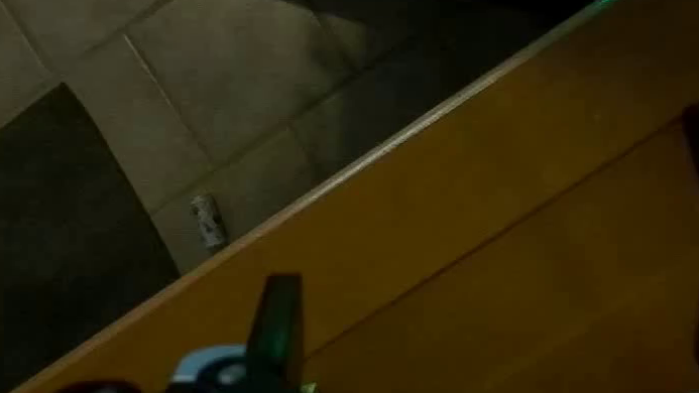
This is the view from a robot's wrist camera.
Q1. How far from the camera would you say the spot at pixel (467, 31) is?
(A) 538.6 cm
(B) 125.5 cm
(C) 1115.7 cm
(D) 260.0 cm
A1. B

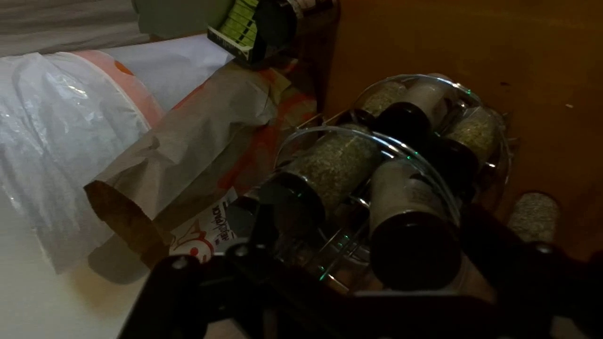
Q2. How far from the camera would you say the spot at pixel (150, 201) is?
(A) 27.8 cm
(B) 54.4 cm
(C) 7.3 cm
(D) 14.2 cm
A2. A

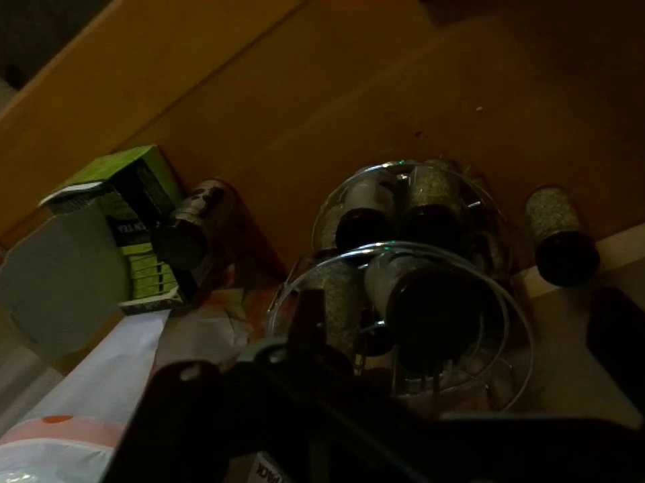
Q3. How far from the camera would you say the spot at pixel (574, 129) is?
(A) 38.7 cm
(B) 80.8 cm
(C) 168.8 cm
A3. A

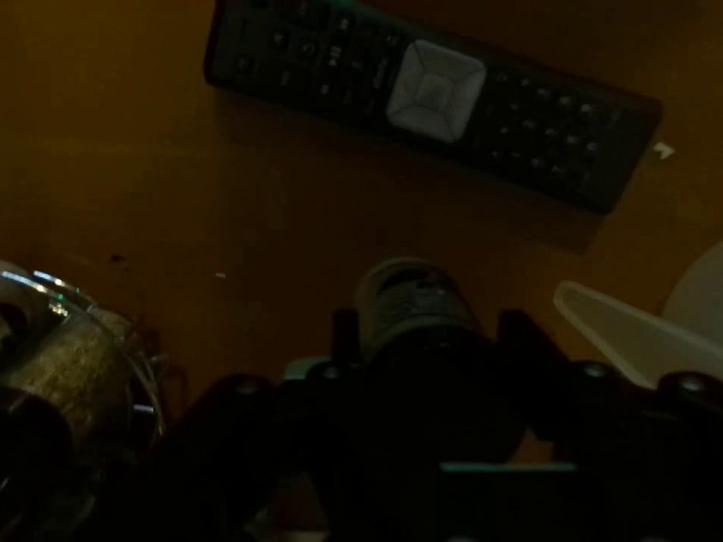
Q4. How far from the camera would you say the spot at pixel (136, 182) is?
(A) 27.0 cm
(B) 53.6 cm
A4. A

